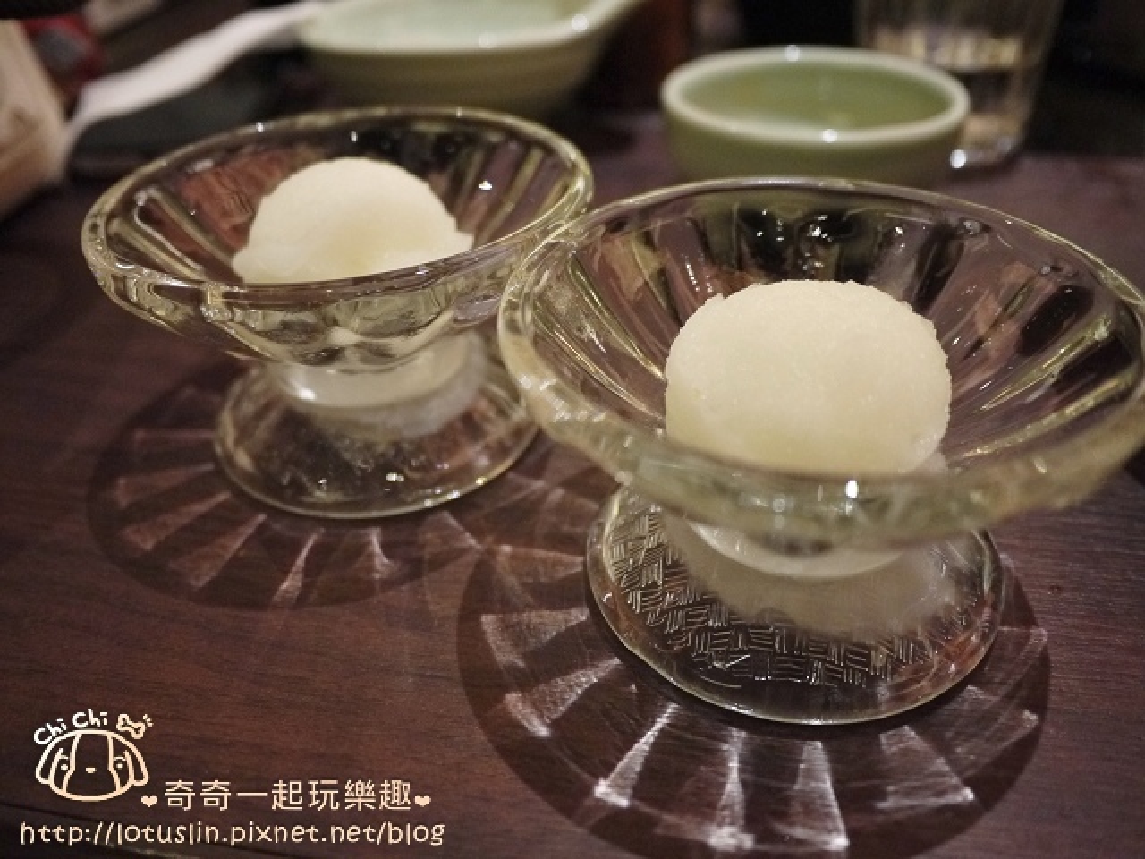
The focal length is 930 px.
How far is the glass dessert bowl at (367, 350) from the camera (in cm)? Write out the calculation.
Opposite edges: (89, 209), (586, 209)
Physical size ≈ 11.7 cm
Size in pixels = 586 − 89 = 497 px
Depth = focal length × physical size ÷ size in pixels = 930 × 11.7 ÷ 497 = 21.9 cm
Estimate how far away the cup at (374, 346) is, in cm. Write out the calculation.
Opposite edges: (88, 212), (586, 208)
Physical size ≈ 11.7 cm
Size in pixels = √((586 − 88)² + (212 − 208)²) = 498 px
Depth = focal length × physical size ÷ size in pixels = 930 × 11.7 ÷ 498 = 21.8 cm
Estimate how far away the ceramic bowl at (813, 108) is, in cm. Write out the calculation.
Opposite edges: (659, 99), (969, 112)
Physical size ≈ 10.8 cm
Size in pixels = √((969 − 659)² + (112 − 99)²) = 310 px
Depth = focal length × physical size ÷ size in pixels = 930 × 10.8 ÷ 310 = 32.4 cm
